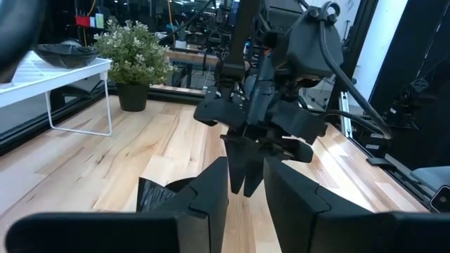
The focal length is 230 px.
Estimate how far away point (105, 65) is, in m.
0.403
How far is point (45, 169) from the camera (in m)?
0.353
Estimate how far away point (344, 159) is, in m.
0.526
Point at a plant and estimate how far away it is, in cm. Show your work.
Pixel: (127, 45)
Edge pixels: (132, 83), (134, 23)
Size in the image = √((134 - 132)² + (83 - 23)²) = 60 px
Real size ≈ 14.6 cm
Depth = focal length · real size / size in the image = 230 · 14.6 / 60 = 56.0 cm
